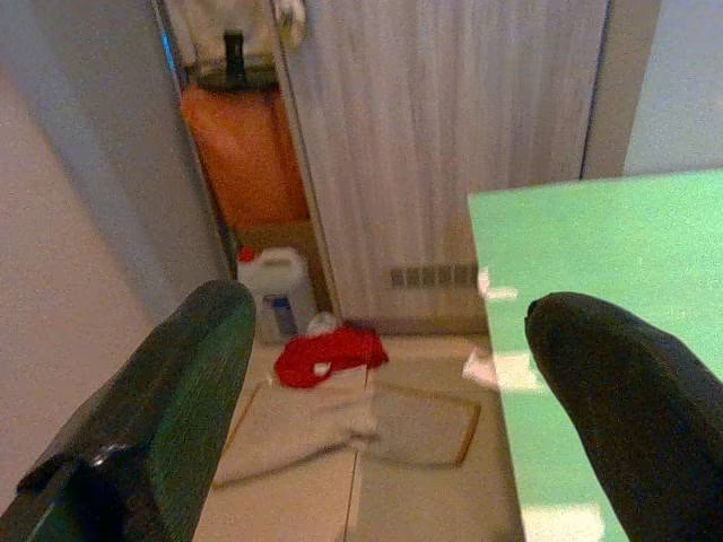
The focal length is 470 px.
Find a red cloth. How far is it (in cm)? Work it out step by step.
Pixel: (347, 347)
Edges: (276, 371), (379, 339)
Size in the image = sqrt((379 - 276)^2 + (371 - 339)^2) = 108 px
Actual size ≈ 25.3 cm
Depth = focal length * actual size / size in the image = 470 * 25.3 / 108 = 110.1 cm
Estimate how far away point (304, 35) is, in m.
0.774
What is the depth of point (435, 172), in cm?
89.5
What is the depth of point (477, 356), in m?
0.442
